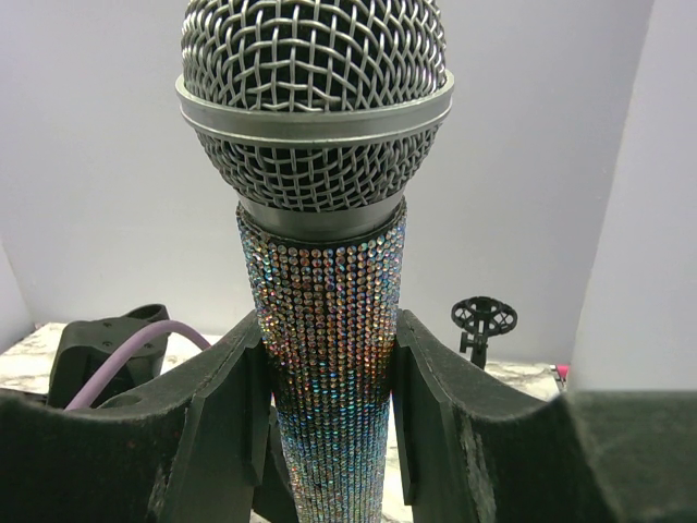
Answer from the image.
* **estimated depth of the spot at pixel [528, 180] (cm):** 70.0
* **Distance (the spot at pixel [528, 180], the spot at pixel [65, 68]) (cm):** 82.1
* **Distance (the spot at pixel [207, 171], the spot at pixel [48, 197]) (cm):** 36.3
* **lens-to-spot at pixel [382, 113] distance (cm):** 6.7
